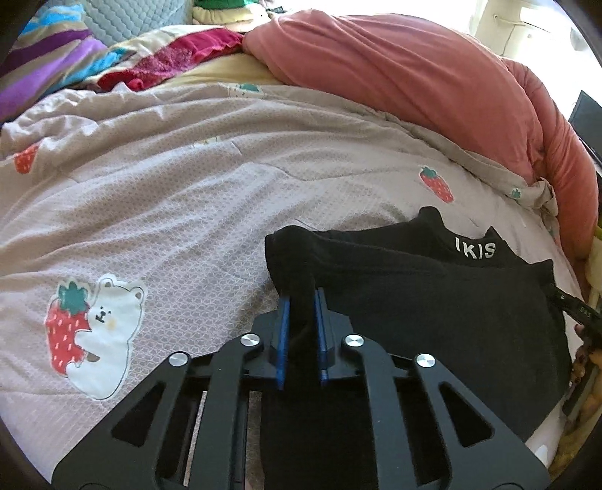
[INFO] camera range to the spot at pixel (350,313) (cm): 12.7
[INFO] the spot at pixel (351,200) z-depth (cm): 21.4
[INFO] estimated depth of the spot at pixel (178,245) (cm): 15.0
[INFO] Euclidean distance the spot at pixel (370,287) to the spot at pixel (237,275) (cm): 8.5
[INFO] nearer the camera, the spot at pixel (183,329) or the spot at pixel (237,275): spot at pixel (183,329)
